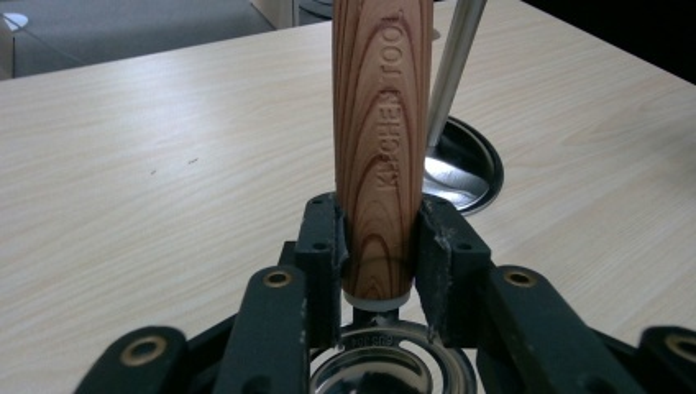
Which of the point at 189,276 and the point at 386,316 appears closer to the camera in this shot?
the point at 386,316

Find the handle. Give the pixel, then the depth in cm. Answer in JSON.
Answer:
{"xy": [380, 148], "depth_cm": 9.0}

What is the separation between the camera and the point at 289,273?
0.073 metres

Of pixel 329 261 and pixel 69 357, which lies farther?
pixel 69 357

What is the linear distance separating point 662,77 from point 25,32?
2397 millimetres

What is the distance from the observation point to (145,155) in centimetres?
31.1

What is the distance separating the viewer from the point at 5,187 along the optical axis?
27.5cm

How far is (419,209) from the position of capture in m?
0.100

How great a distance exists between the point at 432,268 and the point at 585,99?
0.466 m

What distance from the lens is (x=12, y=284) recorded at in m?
0.227

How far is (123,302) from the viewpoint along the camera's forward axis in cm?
22.5

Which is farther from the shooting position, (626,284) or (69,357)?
(626,284)

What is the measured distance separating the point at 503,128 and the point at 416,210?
0.330 meters

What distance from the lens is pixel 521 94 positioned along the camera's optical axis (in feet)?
1.410

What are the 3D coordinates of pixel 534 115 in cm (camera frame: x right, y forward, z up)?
(21.1, 40.3, 9.3)

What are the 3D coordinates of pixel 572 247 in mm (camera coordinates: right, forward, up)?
(181, 286, -40)

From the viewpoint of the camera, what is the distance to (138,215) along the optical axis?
0.270 metres

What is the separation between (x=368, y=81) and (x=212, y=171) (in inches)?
9.89
